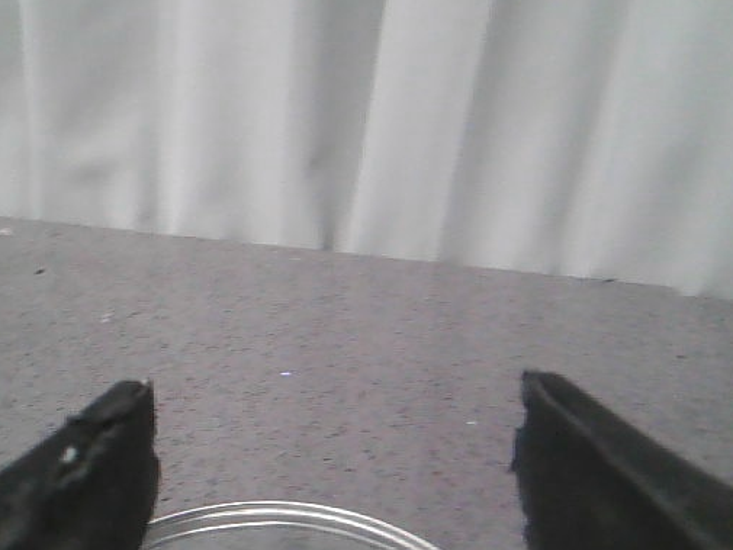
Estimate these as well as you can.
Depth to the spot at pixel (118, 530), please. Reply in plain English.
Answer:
The camera is separated from the spot at pixel (118, 530) by 7.2 centimetres.
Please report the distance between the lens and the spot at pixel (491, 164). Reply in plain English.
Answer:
The camera sees the spot at pixel (491, 164) at a depth of 57.1 centimetres.
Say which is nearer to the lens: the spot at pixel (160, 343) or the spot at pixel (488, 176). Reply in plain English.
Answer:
Looking at the spot at pixel (160, 343) and the spot at pixel (488, 176), what sits nearer the lens is the spot at pixel (160, 343).
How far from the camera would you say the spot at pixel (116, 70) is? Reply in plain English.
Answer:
The range from the camera to the spot at pixel (116, 70) is 59.0 centimetres.
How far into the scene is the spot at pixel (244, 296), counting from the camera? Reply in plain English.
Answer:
From the lens, the spot at pixel (244, 296) is about 53.2 centimetres away.
